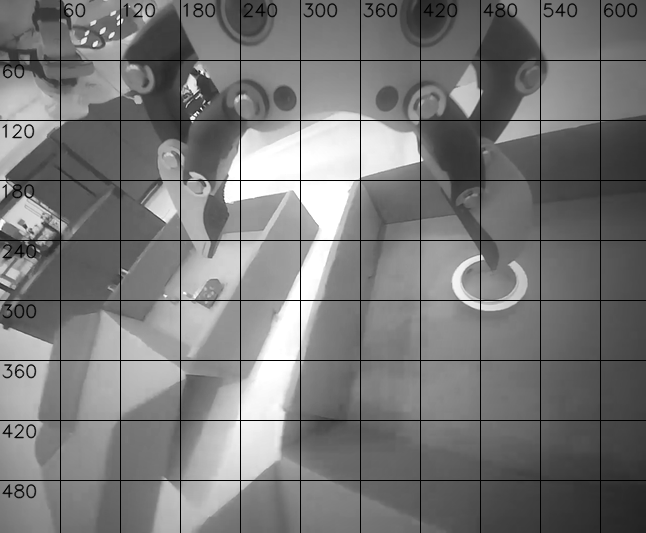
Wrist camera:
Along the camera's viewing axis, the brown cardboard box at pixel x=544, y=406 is 13.6 centimetres out.
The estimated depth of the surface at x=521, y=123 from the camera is 26.7 centimetres.
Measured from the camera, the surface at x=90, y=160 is 392.8 centimetres away.
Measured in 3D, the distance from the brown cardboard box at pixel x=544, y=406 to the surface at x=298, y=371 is 15.2 centimetres.
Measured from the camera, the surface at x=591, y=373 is 13.3 centimetres away.
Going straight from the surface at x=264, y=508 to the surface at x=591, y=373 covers 20.5 centimetres.
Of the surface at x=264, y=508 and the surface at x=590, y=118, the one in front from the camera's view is the surface at x=264, y=508.
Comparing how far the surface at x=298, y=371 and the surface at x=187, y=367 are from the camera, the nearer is the surface at x=298, y=371.
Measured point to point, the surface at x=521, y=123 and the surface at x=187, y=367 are 43.4 centimetres apart.
